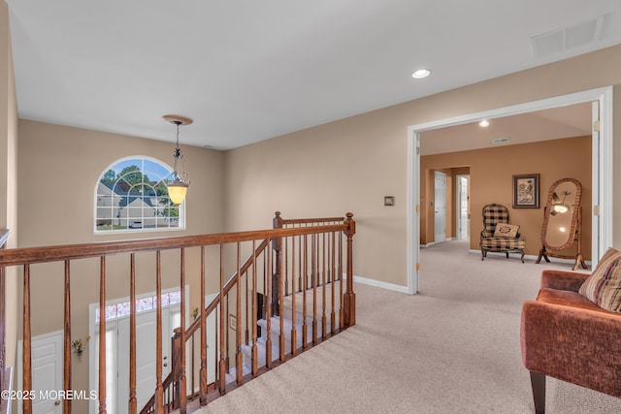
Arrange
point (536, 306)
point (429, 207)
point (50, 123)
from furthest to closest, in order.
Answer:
1. point (429, 207)
2. point (50, 123)
3. point (536, 306)

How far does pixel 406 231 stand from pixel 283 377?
227cm

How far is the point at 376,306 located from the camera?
10.0ft

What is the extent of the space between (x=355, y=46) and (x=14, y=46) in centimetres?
272

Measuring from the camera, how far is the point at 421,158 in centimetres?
757

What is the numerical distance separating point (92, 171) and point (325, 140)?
393 centimetres

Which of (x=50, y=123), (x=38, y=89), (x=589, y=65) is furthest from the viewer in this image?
(x=50, y=123)

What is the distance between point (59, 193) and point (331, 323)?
475 cm

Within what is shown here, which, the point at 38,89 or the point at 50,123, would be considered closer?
the point at 38,89

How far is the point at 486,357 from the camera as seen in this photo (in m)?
2.04

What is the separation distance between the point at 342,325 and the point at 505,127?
14.7ft

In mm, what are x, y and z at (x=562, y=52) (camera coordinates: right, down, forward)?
(2115, -1296, 2404)

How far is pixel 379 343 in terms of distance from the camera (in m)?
2.25

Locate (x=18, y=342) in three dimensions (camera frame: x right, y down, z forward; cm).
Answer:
(-418, 195, 410)

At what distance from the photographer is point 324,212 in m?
4.50

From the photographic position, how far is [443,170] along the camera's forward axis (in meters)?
8.31

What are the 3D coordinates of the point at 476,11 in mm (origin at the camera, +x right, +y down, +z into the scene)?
(1114, -1313, 1917)

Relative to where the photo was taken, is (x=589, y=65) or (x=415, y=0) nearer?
(x=415, y=0)

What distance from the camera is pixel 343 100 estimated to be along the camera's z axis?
11.5 feet

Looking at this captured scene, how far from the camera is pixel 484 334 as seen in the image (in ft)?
7.84

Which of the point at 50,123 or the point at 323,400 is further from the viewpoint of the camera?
the point at 50,123

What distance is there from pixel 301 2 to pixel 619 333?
243cm

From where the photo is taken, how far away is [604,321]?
4.29ft
